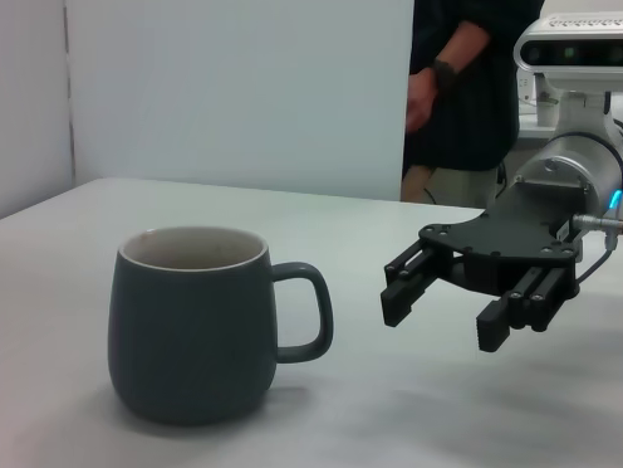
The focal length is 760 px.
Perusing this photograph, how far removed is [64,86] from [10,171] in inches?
5.90

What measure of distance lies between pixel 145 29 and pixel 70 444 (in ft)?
2.022

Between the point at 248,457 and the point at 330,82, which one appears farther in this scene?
the point at 330,82

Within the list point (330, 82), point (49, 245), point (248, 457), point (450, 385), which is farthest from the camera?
point (330, 82)

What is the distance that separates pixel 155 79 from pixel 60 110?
0.116 m

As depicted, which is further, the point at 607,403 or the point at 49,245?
the point at 49,245

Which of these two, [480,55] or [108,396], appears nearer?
[108,396]

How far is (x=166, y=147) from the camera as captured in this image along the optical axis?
36.82 inches

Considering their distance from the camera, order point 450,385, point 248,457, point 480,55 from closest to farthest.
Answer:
point 248,457 → point 450,385 → point 480,55

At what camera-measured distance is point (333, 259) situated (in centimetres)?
68.1

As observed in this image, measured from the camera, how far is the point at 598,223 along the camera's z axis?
41.7 centimetres

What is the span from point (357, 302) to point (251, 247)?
17.4cm

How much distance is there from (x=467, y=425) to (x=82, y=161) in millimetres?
674

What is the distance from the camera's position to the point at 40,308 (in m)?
0.556

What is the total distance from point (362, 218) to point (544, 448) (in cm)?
43.7

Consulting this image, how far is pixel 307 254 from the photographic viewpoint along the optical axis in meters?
0.694

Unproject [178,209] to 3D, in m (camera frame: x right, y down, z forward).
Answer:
(-0.144, -0.027, 0.828)

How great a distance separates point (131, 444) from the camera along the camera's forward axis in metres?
0.393

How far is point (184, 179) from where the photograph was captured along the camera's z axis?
946mm

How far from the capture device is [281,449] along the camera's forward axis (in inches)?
15.48

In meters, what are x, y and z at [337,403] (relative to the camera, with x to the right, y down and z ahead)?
(0.015, 0.096, 0.441)

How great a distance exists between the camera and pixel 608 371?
0.492 m

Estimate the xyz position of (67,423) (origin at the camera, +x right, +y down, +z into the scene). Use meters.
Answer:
(-0.130, 0.101, 0.410)
